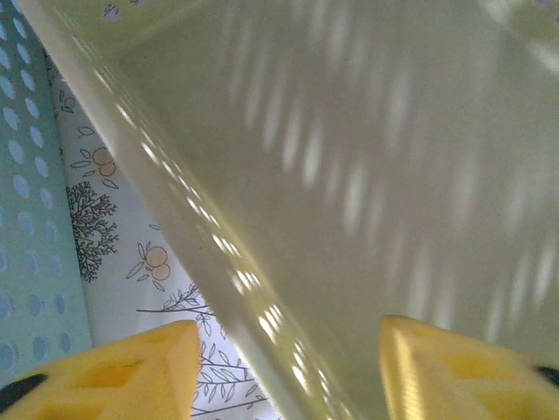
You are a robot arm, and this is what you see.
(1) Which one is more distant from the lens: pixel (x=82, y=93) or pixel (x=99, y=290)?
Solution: Pixel (x=99, y=290) is deeper.
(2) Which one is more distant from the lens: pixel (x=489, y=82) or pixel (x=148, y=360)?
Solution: Pixel (x=489, y=82) is deeper.
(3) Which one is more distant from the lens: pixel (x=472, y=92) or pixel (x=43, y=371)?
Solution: Pixel (x=472, y=92) is deeper.
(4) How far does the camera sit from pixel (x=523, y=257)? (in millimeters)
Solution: 158 millimeters or so.
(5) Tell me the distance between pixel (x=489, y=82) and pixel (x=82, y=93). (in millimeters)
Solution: Just about 189 millimeters.
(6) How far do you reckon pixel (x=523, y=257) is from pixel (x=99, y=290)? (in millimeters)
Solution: 199 millimeters
